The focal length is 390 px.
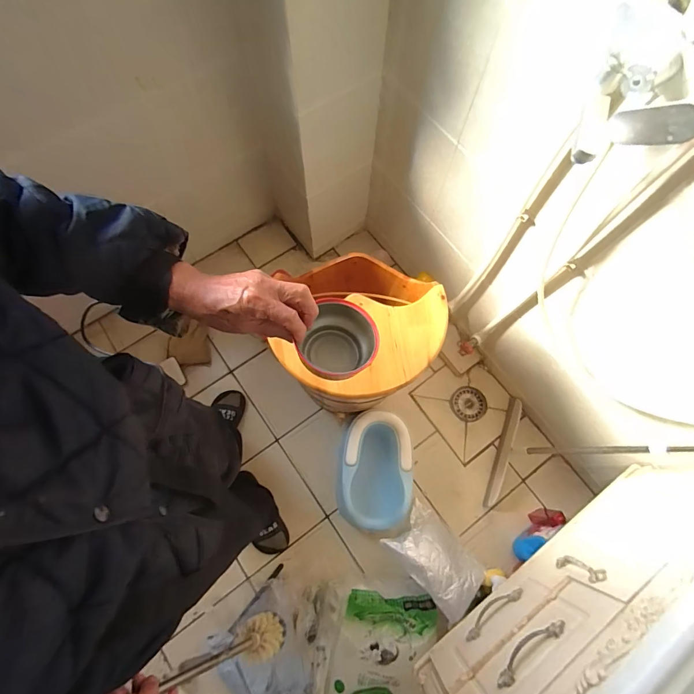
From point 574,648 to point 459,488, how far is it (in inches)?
25.99

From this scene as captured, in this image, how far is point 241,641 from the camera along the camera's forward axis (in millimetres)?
723

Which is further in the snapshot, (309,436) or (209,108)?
(309,436)

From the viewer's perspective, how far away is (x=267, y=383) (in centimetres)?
140.0

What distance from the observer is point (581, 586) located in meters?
0.752

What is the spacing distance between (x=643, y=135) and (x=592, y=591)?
75.6 cm

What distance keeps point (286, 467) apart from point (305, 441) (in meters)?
0.104

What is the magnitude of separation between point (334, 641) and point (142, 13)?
156.9cm

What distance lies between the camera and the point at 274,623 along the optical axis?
2.550 feet

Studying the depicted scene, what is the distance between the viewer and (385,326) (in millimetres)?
836

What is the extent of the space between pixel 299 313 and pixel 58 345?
22.6cm

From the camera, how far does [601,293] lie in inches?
32.68

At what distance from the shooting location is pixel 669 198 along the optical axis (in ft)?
2.022

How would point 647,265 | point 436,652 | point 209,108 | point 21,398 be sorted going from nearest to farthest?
point 21,398
point 647,265
point 436,652
point 209,108

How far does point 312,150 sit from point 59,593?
3.676 feet

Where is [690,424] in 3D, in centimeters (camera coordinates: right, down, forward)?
(71.1, 16.1, 80.8)

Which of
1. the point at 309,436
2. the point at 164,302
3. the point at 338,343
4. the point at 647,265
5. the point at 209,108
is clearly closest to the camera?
the point at 164,302

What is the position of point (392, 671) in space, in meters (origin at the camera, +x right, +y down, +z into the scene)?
(0.121, 0.857, 1.032)

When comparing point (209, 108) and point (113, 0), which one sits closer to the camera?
point (113, 0)

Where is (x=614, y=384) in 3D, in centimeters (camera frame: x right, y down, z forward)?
(63.3, 8.8, 92.3)

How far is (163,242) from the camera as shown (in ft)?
1.418

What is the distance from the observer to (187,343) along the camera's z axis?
134.4 cm
